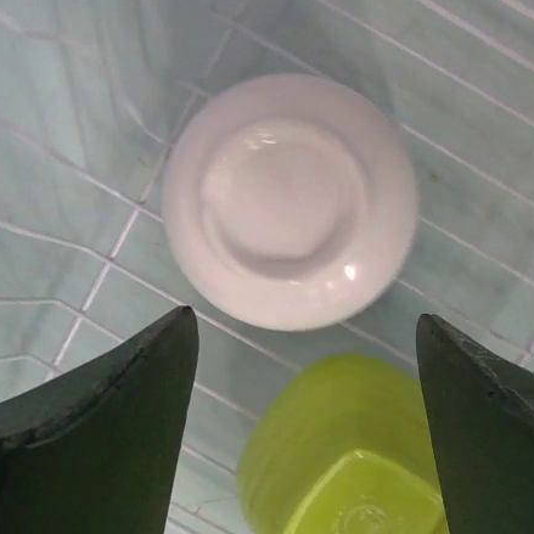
the white bowl at (288, 189) span across (centimetres): 9.4
measured depth of the lime green bowl at (338, 493) (centimetres): 19.9
Euclidean distance the lime green bowl at (338, 493) to the white bowl at (288, 189) (centimetres): 11.6
distance camera to the white bowl at (288, 189) (centimetres): 18.4
